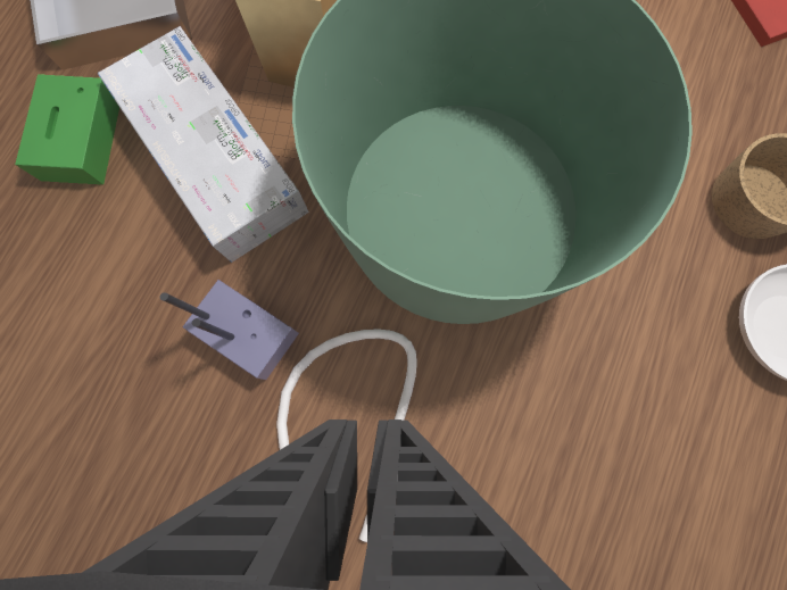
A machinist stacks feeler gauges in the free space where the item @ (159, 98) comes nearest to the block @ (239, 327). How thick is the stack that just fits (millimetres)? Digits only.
19
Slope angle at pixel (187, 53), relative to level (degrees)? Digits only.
0
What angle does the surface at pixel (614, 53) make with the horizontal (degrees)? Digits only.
86
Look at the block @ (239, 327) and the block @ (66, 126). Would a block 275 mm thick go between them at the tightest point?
No.
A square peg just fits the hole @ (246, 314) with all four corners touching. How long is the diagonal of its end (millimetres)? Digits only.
6
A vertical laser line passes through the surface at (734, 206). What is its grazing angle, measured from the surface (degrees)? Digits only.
5
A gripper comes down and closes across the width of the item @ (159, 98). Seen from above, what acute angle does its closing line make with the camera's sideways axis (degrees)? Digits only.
31
